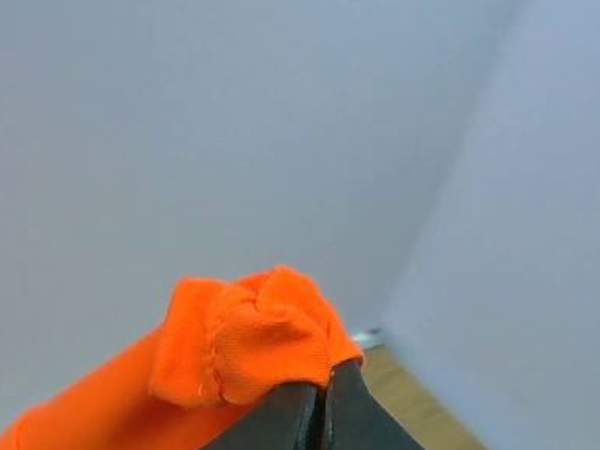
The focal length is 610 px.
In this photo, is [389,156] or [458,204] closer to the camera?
[389,156]

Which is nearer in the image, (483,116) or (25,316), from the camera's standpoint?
(25,316)

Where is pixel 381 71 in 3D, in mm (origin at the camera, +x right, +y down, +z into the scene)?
(89, -163, 657)

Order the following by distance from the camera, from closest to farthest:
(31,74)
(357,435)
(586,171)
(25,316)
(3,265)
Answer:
(357,435) < (31,74) < (3,265) < (25,316) < (586,171)

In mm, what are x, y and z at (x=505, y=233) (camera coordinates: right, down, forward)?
(281, 11, 807)

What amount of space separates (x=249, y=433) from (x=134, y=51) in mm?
435

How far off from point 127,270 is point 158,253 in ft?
0.11

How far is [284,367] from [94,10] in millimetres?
392

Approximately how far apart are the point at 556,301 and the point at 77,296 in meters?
0.57

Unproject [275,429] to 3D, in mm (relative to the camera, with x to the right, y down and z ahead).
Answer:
(-4, 30, 88)

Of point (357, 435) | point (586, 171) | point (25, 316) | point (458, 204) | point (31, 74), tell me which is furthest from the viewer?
point (458, 204)

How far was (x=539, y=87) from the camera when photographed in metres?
0.75

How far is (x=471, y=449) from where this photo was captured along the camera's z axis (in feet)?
2.81

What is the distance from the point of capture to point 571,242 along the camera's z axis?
735 mm

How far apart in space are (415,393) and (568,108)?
481 mm

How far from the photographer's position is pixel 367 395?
0.338 ft

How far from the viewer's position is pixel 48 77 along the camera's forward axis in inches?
17.77

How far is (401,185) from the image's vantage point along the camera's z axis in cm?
80.4

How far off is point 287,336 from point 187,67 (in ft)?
1.39

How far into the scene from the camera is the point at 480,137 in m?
0.82

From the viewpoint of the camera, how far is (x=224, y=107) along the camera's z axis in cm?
55.9

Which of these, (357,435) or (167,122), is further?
(167,122)

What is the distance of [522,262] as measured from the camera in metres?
0.79
